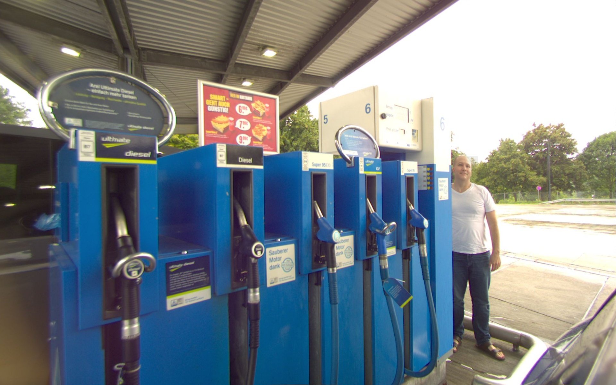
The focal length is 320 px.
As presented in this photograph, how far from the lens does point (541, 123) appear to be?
175 ft

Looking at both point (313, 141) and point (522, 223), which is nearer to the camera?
point (313, 141)

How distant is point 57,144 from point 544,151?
60415mm

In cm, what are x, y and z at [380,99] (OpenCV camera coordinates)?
(44, -50, 183)

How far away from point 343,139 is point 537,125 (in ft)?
212

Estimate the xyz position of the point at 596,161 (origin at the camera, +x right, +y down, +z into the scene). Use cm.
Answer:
(4488, -408, 4887)

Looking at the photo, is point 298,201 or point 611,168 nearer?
point 298,201

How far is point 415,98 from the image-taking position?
80.9 inches

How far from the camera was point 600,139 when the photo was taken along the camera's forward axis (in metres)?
49.5

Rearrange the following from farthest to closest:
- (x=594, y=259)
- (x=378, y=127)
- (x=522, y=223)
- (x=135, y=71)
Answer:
(x=522, y=223), (x=594, y=259), (x=378, y=127), (x=135, y=71)

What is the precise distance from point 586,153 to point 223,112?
66804 mm

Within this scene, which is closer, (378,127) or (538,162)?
(378,127)

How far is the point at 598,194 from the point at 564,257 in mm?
63007

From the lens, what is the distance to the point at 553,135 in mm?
47804

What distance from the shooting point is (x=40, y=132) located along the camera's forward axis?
1920 millimetres

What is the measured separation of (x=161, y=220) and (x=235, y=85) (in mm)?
1332

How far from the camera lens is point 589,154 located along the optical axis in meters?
50.4

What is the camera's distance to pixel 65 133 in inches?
78.9

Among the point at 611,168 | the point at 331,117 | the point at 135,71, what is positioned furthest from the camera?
the point at 611,168

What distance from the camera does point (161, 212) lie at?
7.45ft

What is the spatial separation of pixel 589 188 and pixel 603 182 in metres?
2.29

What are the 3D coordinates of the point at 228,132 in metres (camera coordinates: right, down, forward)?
(-0.37, -0.27, 1.57)

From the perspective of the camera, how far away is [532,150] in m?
53.7
